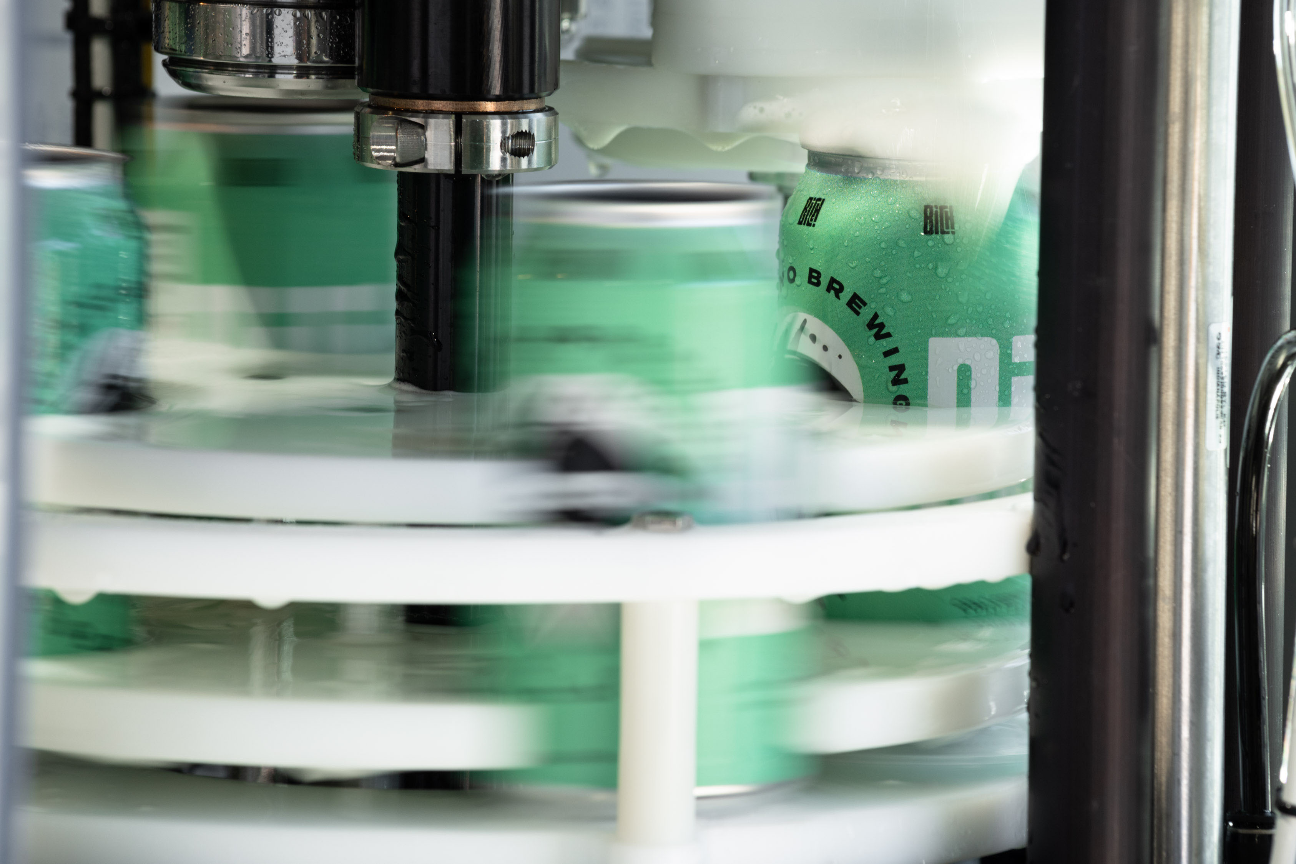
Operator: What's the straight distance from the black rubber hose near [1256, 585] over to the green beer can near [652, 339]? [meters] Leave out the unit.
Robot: 0.149
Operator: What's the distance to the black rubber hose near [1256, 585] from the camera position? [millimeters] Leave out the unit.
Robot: 648
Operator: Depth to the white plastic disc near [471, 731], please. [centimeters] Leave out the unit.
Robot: 60.2
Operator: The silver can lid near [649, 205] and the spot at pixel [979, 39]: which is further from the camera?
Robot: spot at pixel [979, 39]
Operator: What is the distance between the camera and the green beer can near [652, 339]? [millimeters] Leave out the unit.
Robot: 602
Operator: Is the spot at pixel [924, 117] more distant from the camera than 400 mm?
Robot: yes
